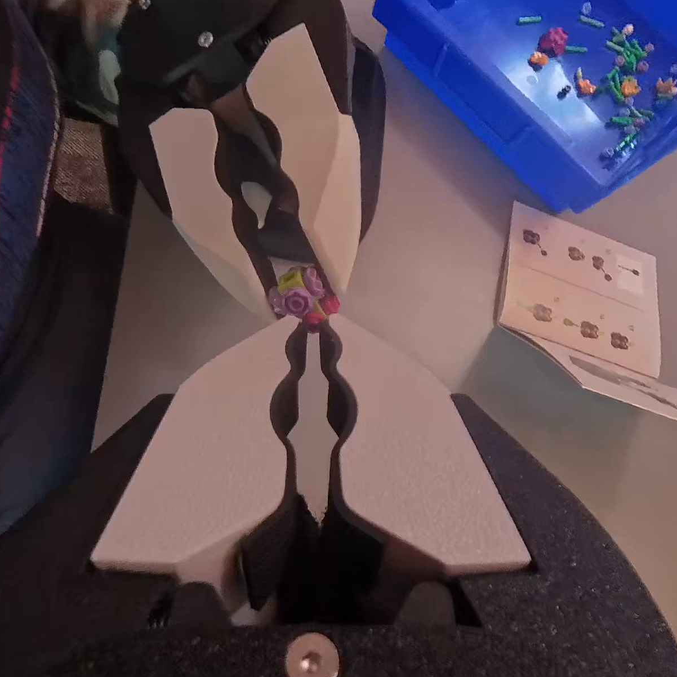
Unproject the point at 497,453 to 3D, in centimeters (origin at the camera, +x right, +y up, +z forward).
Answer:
(2.9, -2.1, 8.3)

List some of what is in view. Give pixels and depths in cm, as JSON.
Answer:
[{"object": "open paper instruction booklet", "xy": [581, 294], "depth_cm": 32.3}]

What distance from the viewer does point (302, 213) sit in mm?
141

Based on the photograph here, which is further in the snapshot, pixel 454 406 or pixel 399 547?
pixel 454 406

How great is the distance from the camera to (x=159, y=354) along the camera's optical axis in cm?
24.2

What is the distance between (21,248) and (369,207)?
0.20 m

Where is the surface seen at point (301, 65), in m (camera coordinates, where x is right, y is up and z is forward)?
(-0.012, 0.091, 0.153)

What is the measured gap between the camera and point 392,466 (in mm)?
79

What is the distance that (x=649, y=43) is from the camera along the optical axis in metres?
0.43

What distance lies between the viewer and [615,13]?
0.44 metres

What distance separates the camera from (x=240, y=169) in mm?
174

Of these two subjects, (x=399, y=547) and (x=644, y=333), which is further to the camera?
(x=644, y=333)

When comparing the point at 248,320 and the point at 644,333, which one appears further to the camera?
the point at 644,333

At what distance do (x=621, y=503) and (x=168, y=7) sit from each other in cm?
34.6

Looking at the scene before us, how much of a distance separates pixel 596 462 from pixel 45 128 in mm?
347

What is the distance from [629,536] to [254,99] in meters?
0.31

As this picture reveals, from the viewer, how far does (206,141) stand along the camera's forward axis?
162 mm

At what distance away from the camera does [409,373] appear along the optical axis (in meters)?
0.10
